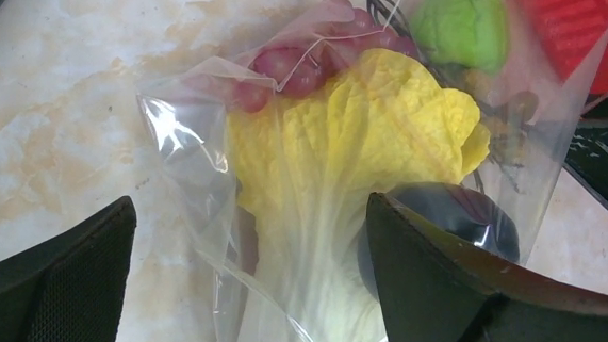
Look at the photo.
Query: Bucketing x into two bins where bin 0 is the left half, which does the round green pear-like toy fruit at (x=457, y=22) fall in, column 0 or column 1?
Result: column 1
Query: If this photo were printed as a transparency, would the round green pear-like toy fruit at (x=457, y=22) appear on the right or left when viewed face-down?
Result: left
